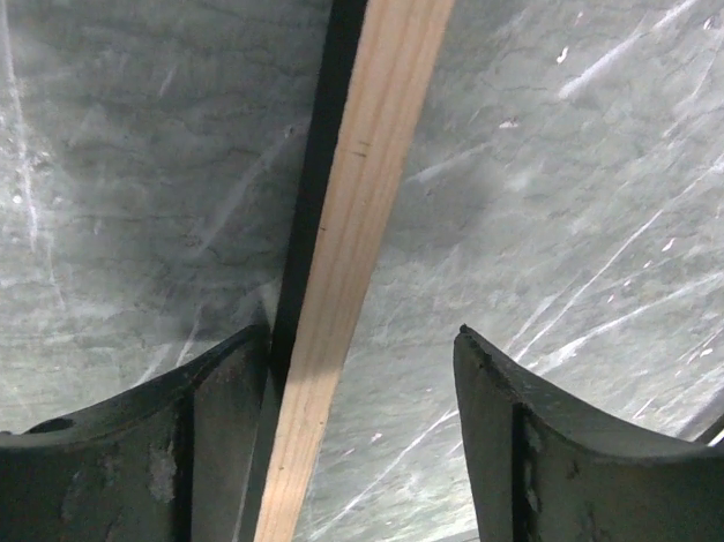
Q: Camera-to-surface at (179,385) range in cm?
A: approx. 10 cm
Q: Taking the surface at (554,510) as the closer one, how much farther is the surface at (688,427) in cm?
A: approx. 30 cm
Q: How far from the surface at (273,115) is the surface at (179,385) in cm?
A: approx. 6 cm
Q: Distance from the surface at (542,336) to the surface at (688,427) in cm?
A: approx. 25 cm
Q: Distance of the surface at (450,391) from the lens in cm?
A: approx. 21 cm
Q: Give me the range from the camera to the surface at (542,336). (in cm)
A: approx. 21 cm
